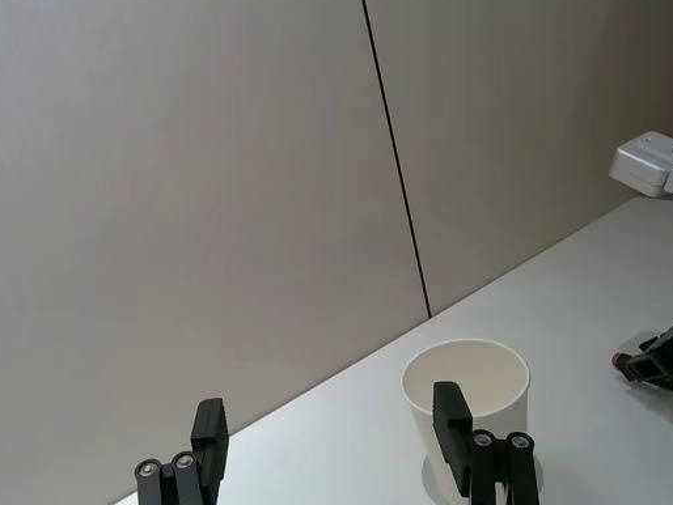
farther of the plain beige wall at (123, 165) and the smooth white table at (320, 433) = smooth white table
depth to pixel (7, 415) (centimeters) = 41.6
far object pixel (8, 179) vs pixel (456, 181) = pixel (456, 181)
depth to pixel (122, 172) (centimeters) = 42.4
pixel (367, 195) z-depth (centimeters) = 55.8
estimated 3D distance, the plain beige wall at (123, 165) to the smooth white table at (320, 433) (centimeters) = 30.8
